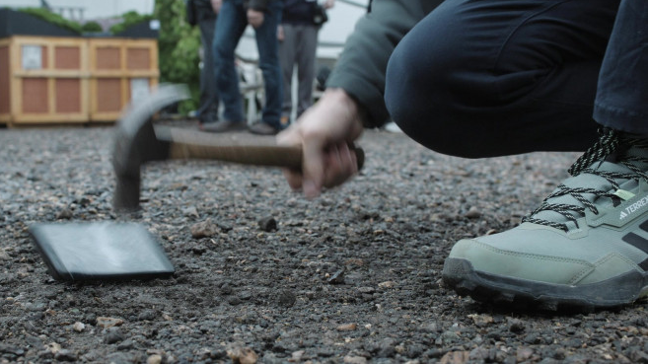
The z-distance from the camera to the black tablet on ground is 1.5 meters.
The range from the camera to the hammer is 1.4 meters.
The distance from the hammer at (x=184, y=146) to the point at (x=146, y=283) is 0.2 meters.
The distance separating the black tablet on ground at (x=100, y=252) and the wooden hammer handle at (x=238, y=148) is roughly 0.3 meters.
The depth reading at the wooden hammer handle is 1.4 meters.
